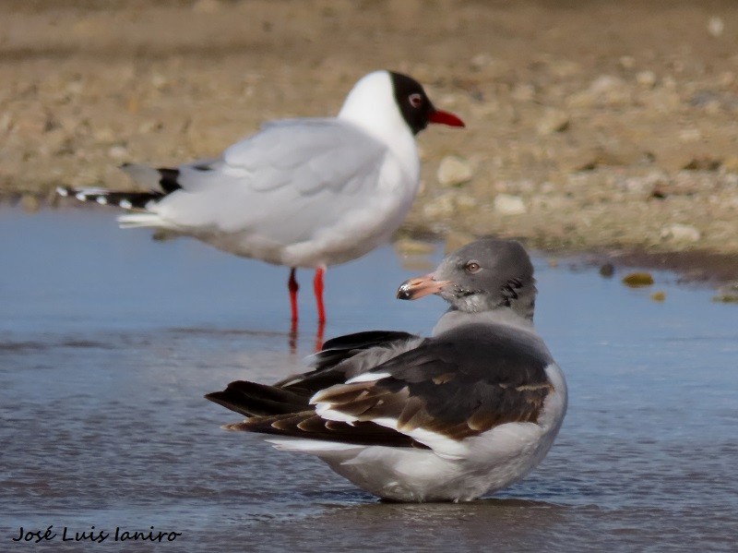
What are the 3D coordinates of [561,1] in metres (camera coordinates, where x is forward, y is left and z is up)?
(18.83, -2.15, 3.08)

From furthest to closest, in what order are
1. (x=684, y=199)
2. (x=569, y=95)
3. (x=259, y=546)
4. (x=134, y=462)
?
(x=569, y=95) → (x=684, y=199) → (x=134, y=462) → (x=259, y=546)

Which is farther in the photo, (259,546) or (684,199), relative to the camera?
(684,199)

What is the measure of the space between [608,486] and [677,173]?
20.1ft

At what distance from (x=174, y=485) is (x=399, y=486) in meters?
0.63

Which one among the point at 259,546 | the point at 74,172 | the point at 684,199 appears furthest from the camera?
the point at 74,172

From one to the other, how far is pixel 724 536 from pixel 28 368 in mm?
2792

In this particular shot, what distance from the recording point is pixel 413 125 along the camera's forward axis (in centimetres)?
830

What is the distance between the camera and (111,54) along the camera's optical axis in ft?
55.3

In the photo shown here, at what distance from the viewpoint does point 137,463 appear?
14.7 feet

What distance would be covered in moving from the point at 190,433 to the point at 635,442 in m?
1.28

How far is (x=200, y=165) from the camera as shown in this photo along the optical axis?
7.51m

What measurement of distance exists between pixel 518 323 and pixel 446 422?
603 millimetres

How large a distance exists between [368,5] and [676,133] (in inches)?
311

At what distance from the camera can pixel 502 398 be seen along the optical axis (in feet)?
13.1

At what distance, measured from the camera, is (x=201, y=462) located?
454cm

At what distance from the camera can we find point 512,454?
157 inches

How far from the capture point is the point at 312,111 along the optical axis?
13.1m

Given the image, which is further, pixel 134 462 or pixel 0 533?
pixel 134 462

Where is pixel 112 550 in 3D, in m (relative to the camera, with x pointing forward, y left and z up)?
(3.68, 0.56, -0.60)

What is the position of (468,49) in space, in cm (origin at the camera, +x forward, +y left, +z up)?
(1645, -97, 222)

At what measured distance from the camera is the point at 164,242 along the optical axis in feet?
29.1

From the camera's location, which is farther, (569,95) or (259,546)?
(569,95)
